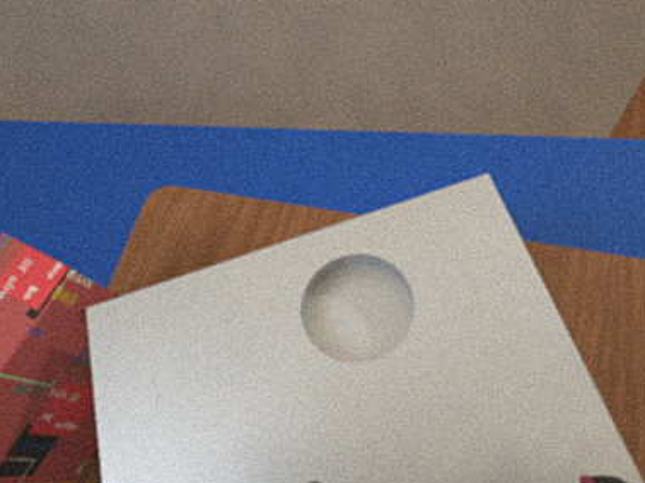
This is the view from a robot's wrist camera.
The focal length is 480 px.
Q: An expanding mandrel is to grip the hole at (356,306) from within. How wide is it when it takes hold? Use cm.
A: 3.9 centimeters
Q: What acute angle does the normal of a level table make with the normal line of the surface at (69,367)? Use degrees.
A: 90 deg
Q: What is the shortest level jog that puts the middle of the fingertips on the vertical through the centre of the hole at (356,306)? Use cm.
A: 5.5 centimeters
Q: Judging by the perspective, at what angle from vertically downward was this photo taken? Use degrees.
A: 27 deg
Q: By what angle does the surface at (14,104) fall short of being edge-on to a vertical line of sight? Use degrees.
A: 0 deg
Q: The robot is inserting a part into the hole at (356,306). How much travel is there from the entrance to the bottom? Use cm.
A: 0.9 centimeters
